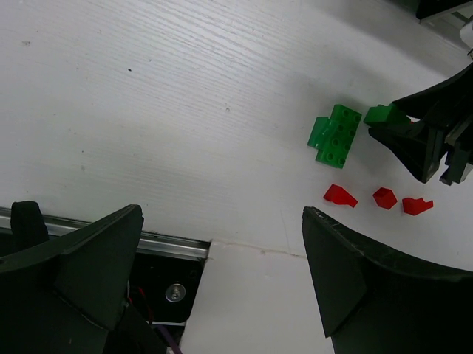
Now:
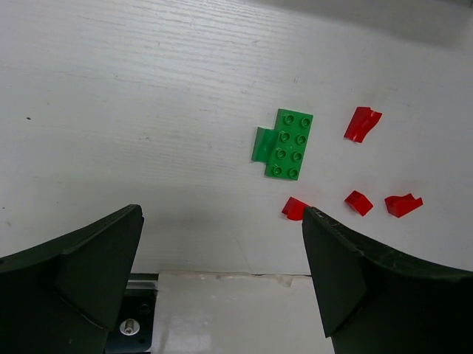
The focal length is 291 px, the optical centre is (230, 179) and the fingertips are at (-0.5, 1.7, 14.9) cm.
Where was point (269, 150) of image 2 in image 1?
[325, 137]
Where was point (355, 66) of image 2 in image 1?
[394, 81]
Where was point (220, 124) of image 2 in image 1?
[288, 108]
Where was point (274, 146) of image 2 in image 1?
[330, 135]
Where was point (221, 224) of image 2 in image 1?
[271, 201]
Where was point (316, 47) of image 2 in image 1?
[368, 60]
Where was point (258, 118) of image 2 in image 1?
[318, 109]
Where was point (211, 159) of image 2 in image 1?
[275, 138]
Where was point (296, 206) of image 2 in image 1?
[337, 193]
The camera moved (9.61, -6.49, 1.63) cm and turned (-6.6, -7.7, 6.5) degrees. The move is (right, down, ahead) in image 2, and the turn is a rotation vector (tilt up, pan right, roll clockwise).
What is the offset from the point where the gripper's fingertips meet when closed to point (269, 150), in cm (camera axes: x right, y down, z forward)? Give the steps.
Match in image 1: (325, 137)
Lens distortion: small
With the camera's turn undone = (325, 137) rotated by (6.6, 7.7, -6.5) degrees = (366, 85)
Shift in x = 366 − 269 = 97 px
Pixels from centre = 366 − 230 = 136 px
Depth = (focal length × move right − pixels from centre × move ahead) / shift = (291 × 9.61 − 136 × 1.63) / 97 = (2796.51 − 221.68) / 97 = 2574.83 / 97 = 26.5 cm
Right of the camera = (x − centre x) × depth / focal length = (269 − 230) × 26.5 / 291 = 3.6 cm
Down from the camera = (y − centre y) × depth / focal length = (150 − 179) × 26.5 / 291 = -2.6 cm
From the fingertips = (right, down, depth) − fingertips = (3.6, -2.6, 26.5) − (-0.5, 1.7, 14.9) = (4.1, -4.3, 11.6) cm
Between the fingers? no
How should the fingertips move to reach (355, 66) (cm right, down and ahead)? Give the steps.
Match in image 1: (394, 81)
Lens distortion: small
With the camera's turn undone = (394, 81) rotated by (6.6, 7.7, -6.5) degrees = (445, 7)
Shift in x = 445 − 355 = 90 px
Pixels from centre = 445 − 230 = 215 px
Depth = (focal length × move right − pixels from centre × move ahead) / shift = (291 × 9.61 − 215 × 1.63) / 90 = (2796.51 − 350.45) / 90 = 2446.06 / 90 = 27.2 cm
Right of the camera ≈ 11.7 cm
Down from the camera ≈ -10.8 cm
From the fingertips = (right, down, depth) − fingertips = (11.7, -10.8, 27.2) − (-0.5, 1.7, 14.9) = (12.2, -12.5, 12.3) cm
Between the fingers? no
